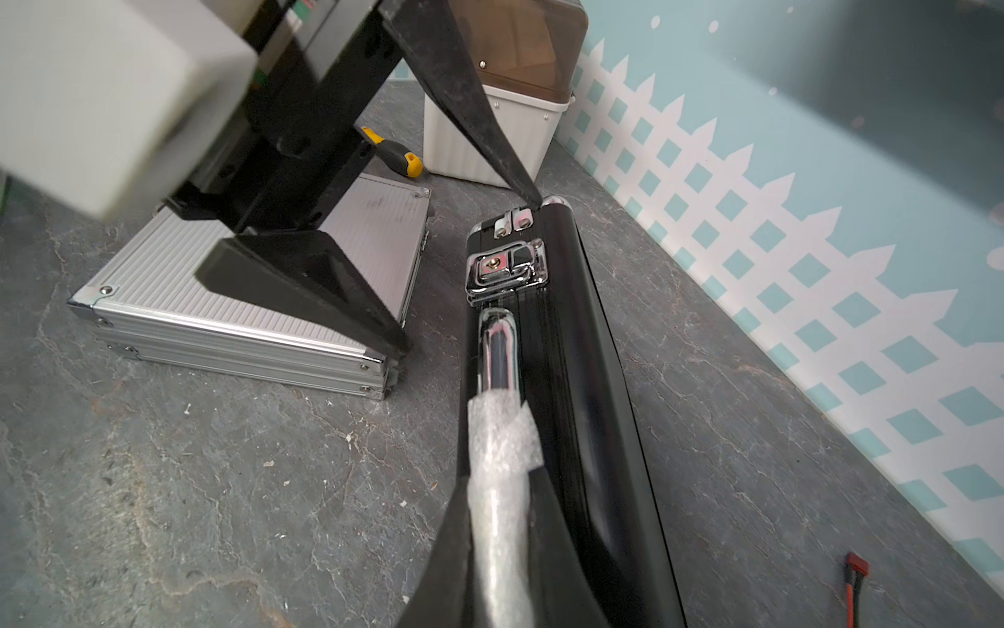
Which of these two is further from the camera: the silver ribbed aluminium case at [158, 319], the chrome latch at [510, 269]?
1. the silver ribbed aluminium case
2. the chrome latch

1

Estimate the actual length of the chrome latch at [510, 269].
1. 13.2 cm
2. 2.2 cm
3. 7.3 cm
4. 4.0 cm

4

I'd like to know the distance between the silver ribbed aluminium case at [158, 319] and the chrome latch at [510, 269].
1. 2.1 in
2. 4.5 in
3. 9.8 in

3

